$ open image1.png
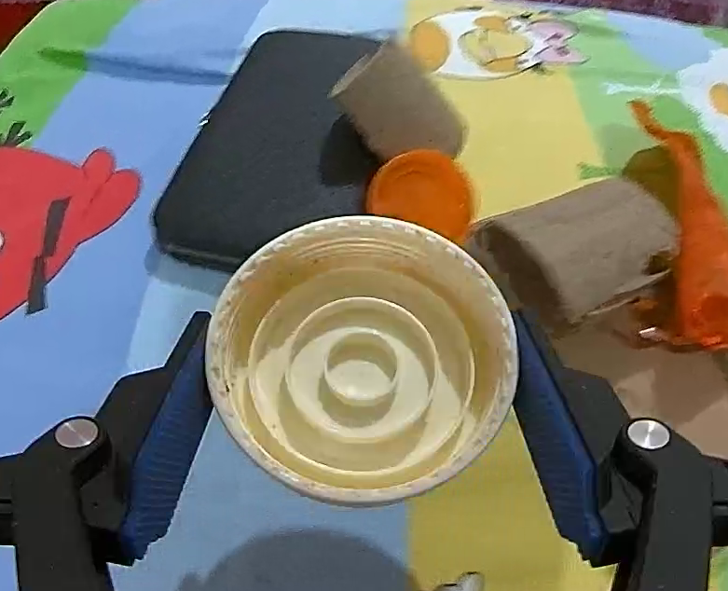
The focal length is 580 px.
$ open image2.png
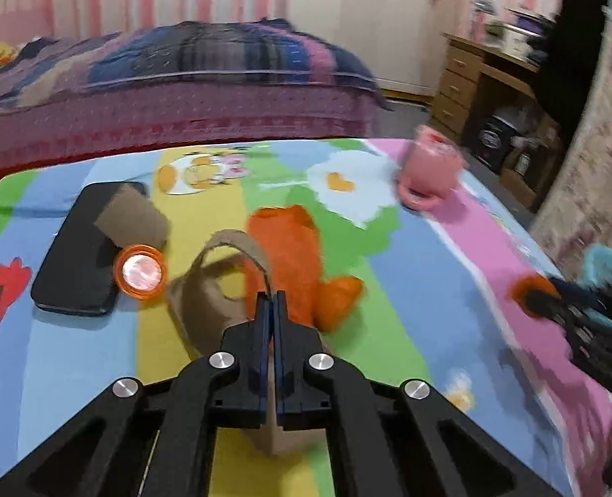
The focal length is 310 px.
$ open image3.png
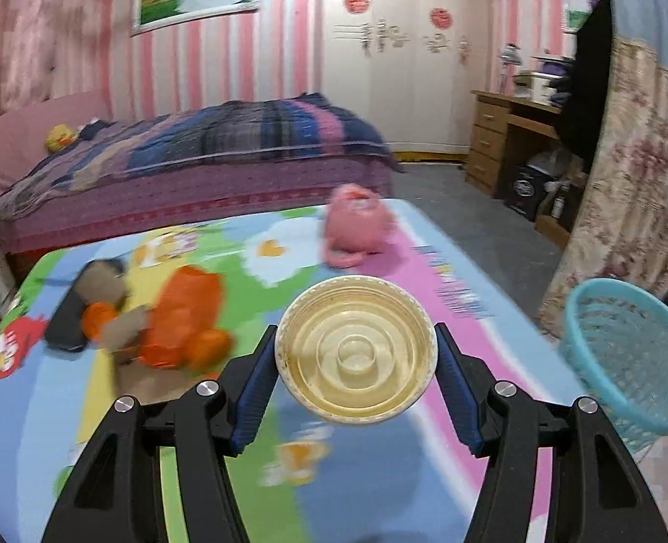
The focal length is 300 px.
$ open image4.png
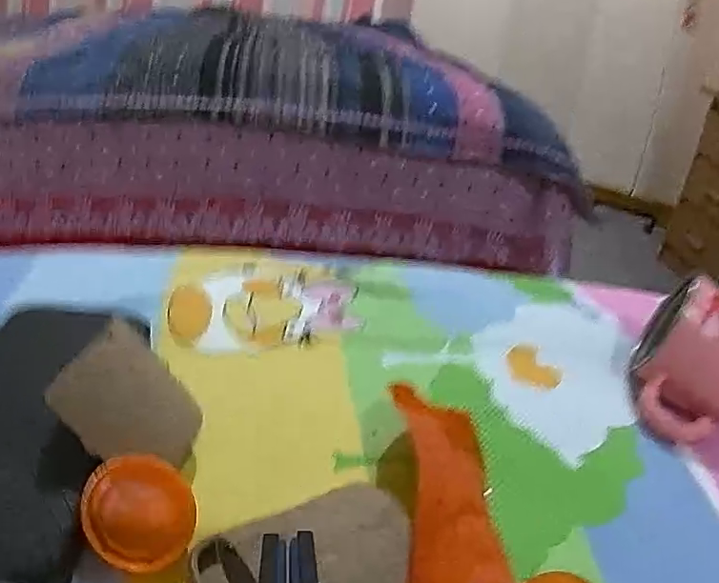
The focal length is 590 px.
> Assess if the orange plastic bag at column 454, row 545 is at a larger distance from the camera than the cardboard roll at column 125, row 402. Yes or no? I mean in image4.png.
no
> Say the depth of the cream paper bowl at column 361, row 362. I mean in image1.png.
4.6 inches
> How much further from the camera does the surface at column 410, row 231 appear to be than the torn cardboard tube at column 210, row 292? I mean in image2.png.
3.6 inches
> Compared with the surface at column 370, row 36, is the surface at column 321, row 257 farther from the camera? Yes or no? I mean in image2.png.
no
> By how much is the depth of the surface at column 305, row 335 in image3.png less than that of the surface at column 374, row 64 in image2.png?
82.0 inches
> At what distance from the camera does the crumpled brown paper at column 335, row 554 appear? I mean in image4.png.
6.2 inches
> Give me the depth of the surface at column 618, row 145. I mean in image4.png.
98.8 inches
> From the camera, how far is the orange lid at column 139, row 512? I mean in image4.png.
7.0 inches
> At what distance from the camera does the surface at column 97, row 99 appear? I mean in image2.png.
29.4 inches
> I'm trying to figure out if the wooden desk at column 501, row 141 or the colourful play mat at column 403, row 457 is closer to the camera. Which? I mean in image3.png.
the colourful play mat
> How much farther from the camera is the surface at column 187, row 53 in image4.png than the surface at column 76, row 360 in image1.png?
31.5 inches
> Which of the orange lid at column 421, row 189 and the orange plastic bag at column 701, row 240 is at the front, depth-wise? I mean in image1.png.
the orange plastic bag
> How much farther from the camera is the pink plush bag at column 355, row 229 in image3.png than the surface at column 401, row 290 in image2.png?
3.6 inches
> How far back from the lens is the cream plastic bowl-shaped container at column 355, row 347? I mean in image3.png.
4.5 inches
